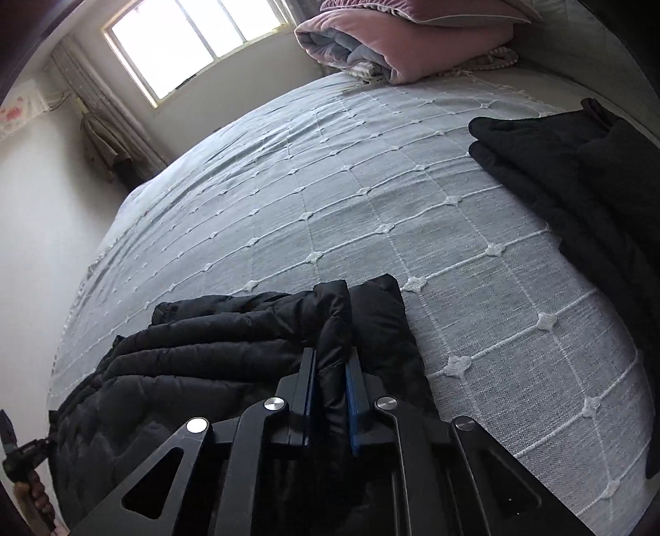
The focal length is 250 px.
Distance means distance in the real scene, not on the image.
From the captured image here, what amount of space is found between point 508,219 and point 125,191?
2.265 meters

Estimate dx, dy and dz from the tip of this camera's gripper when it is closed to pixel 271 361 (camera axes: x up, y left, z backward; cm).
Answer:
(-0.4, 3.6, -0.9)

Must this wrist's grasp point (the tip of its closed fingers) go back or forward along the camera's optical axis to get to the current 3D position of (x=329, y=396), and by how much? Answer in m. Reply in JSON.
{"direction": "back", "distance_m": 0.028}

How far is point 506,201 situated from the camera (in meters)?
0.169

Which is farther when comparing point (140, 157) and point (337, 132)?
point (140, 157)

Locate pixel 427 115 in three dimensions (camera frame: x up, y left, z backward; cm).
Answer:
(26.5, -14.4, -30.0)

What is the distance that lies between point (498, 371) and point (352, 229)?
0.526 ft

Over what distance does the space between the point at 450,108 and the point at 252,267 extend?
382mm

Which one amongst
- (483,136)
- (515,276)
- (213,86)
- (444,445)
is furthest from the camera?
(213,86)

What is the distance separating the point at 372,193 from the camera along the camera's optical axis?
236 millimetres

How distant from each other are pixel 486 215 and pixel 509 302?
80 millimetres

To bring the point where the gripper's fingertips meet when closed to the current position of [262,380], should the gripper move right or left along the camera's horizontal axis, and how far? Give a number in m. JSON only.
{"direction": "left", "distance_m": 0.042}

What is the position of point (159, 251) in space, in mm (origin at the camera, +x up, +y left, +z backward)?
(68, 302, -368)

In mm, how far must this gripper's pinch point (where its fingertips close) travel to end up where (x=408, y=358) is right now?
39

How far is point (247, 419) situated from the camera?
68 millimetres

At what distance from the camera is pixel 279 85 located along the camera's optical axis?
1.465 m

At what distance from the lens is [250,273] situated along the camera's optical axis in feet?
0.776

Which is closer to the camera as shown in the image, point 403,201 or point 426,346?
point 426,346

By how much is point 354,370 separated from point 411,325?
0.063 meters

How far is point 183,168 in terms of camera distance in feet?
2.213

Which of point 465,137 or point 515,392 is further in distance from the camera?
point 465,137

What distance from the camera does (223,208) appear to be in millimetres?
353

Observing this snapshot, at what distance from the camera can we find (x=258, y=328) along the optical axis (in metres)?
0.151

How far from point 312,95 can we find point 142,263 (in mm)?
682

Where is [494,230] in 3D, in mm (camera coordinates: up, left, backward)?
(45, -122, -159)

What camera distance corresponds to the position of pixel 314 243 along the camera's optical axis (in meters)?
0.224

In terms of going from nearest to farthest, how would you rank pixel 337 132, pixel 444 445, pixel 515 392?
pixel 444 445, pixel 515 392, pixel 337 132
